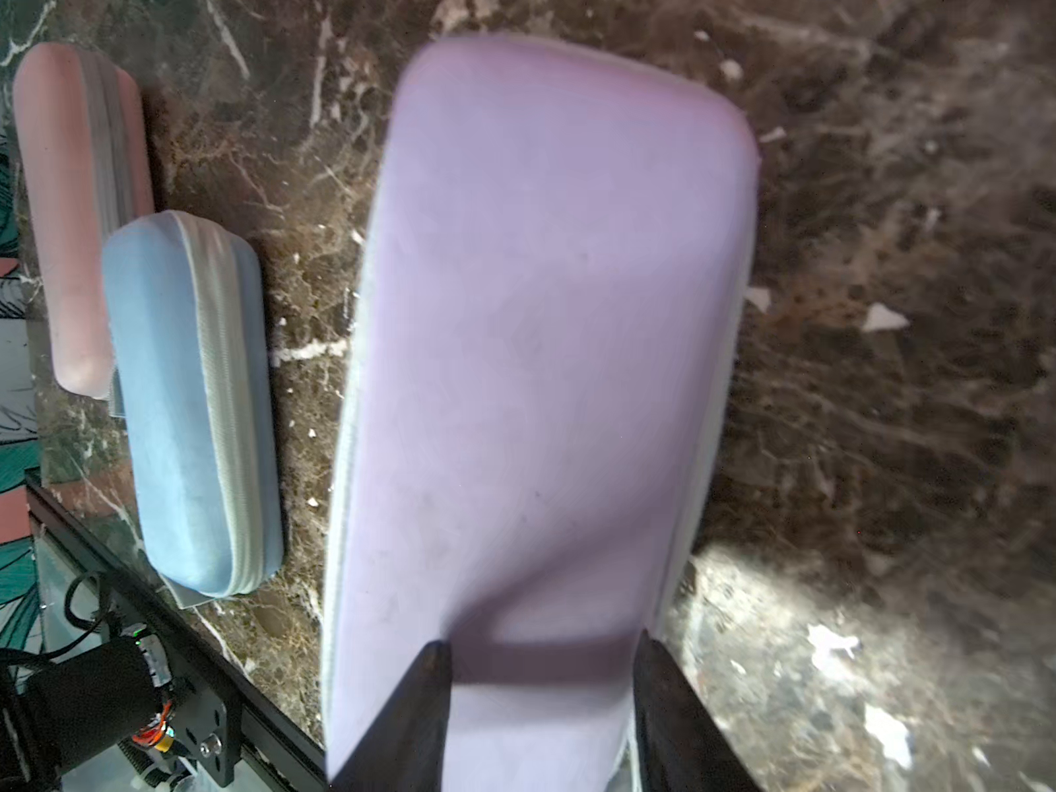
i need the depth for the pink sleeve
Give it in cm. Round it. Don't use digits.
twenty-three centimetres
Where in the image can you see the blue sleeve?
(185, 411)
